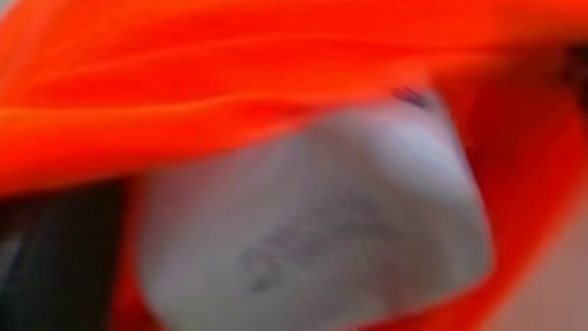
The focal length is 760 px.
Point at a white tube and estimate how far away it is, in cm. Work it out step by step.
Location: (316, 228)
Endpoints: (138, 281), (474, 183)
Size in the image = √((474 − 138)² + (281 − 183)²) = 350 px
Actual size ≈ 4.1 cm
Depth = focal length × actual size / size in the image = 760 × 4.1 / 350 = 8.9 cm
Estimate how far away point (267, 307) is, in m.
0.086
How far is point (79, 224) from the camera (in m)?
0.075
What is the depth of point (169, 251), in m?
0.084
